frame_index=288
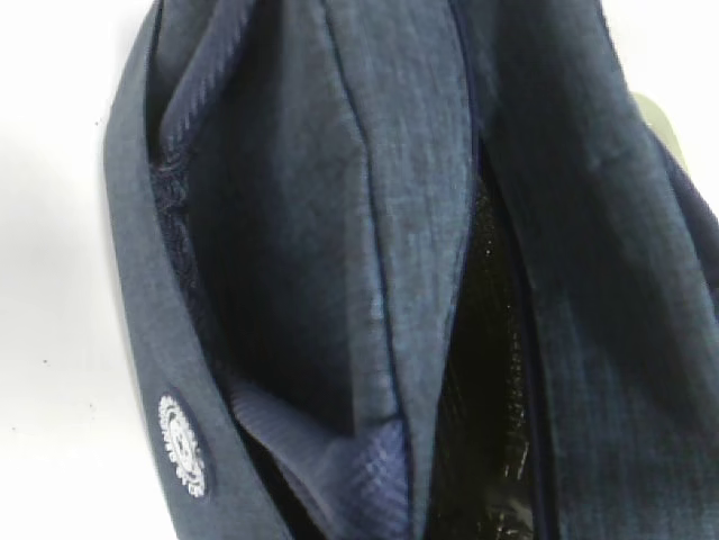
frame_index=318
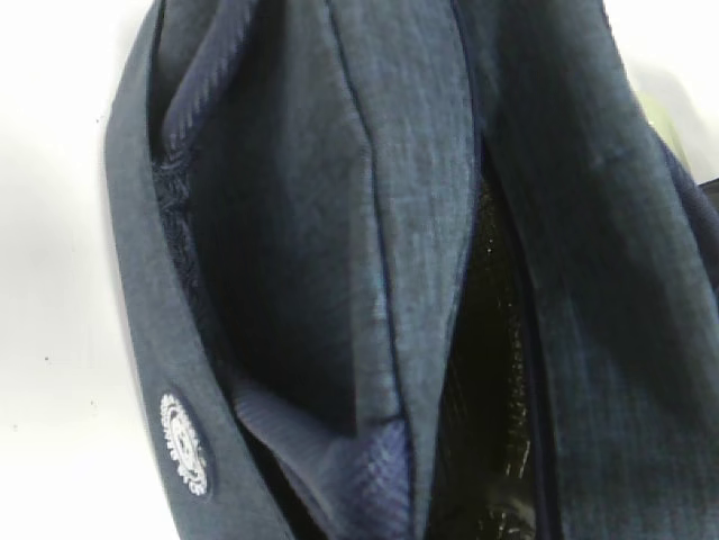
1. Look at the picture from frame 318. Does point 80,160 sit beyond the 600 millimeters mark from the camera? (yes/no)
No
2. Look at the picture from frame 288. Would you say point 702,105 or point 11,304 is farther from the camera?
Point 702,105
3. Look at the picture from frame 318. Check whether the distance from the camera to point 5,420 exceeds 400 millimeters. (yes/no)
No
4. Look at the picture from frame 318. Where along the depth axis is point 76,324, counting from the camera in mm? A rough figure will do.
Approx. 272 millimeters
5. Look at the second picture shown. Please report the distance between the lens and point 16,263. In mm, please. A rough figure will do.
Approx. 269 millimeters
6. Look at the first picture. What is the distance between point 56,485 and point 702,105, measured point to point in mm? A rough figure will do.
Approx. 493 millimeters
